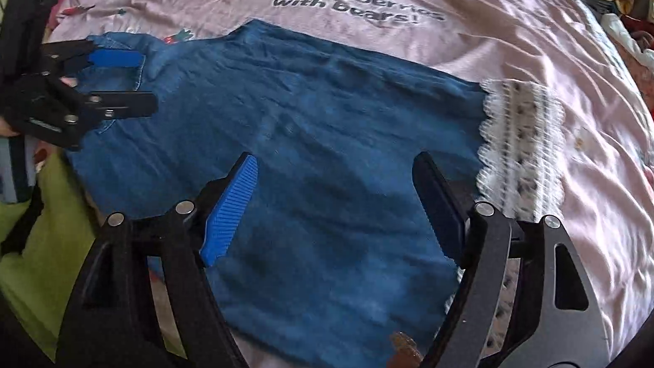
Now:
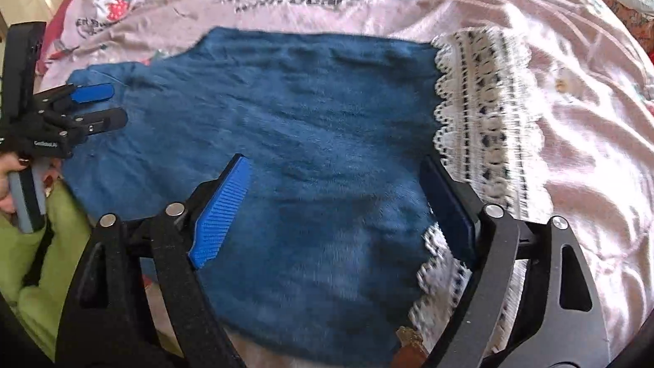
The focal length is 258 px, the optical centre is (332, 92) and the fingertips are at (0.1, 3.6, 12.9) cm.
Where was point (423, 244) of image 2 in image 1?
[455, 278]
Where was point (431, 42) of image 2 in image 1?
[480, 85]
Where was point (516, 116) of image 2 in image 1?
[547, 170]
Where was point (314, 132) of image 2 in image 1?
[361, 152]
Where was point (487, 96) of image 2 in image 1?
[526, 147]
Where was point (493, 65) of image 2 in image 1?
[534, 120]
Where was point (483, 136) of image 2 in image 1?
[519, 183]
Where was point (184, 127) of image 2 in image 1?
[213, 122]
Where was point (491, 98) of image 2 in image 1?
[528, 150]
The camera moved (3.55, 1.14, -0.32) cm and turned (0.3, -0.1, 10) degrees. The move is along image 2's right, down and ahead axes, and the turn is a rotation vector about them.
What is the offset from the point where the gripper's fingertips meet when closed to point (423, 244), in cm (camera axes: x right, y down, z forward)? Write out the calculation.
Same point in image 1: (455, 278)
Lens distortion: too large to triangulate
Depth ≈ 10.1 cm
Right of the camera ≈ 4.3 cm
Down from the camera ≈ 7.2 cm
Offset = (right, down, depth) − fingertips = (4.3, 7.2, 10.1) − (0.1, 3.6, 12.9) = (4.2, 3.6, -2.8) cm
Between the fingers? no
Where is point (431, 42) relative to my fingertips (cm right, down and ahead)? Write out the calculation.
Same point in image 1: (480, 85)
Lens distortion: too large to triangulate
Depth ≈ 17.0 cm
Right of the camera ≈ 7.0 cm
Down from the camera ≈ -3.5 cm
Offset = (right, down, depth) − fingertips = (7.0, -3.5, 17.0) − (0.1, 3.6, 12.9) = (6.9, -7.1, 4.1) cm
Between the fingers? no
